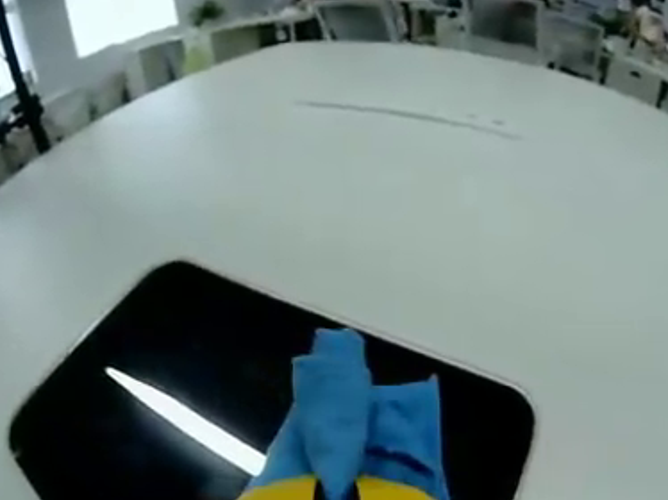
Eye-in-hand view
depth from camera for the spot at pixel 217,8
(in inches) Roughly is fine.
About 134 inches
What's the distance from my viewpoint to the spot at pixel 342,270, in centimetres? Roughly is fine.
About 22 centimetres
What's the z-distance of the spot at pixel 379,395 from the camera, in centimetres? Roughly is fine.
About 12 centimetres
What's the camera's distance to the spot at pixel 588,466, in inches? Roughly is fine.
About 5 inches
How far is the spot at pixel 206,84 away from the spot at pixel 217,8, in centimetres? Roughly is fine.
About 375 centimetres
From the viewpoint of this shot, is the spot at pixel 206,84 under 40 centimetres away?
Nope
